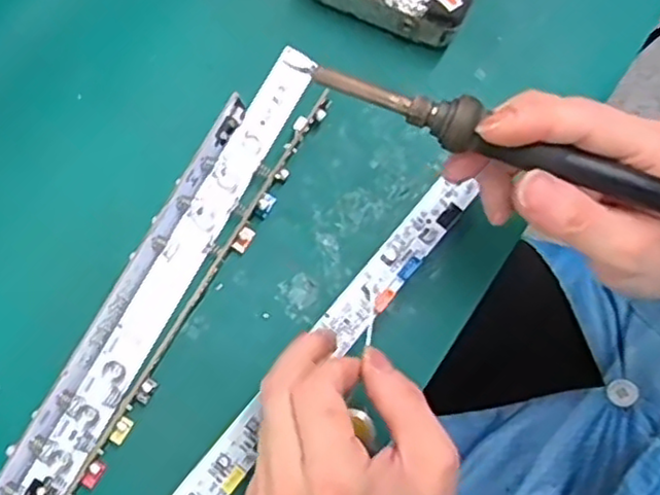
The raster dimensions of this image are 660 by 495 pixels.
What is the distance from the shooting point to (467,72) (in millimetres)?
418

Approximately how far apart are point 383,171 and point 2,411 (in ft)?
0.824

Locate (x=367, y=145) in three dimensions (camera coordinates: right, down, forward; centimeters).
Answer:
(2.1, -5.8, 40.3)

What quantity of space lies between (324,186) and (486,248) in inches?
3.72

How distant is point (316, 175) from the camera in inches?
15.69

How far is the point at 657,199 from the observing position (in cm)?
28.5

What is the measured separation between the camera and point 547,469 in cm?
49.0

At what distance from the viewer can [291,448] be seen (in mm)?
296

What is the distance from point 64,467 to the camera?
34.7 centimetres

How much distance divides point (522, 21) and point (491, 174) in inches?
6.38

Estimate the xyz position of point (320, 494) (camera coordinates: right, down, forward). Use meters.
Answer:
(-0.004, 0.097, 0.278)

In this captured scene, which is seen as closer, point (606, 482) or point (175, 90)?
point (175, 90)

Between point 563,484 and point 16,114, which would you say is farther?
point 563,484

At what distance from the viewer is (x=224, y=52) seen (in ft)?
1.371

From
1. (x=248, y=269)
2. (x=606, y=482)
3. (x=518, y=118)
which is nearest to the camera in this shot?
(x=518, y=118)

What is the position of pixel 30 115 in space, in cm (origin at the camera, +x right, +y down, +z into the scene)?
(-17.0, -7.5, 39.1)

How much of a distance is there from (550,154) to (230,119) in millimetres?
175

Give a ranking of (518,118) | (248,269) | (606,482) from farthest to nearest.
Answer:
(606,482) → (248,269) → (518,118)

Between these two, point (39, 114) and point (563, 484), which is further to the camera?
point (563, 484)

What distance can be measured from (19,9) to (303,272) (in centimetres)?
22.8

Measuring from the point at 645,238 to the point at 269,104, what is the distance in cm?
20.4

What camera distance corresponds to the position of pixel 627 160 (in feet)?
0.940

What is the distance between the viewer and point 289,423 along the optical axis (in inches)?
11.88
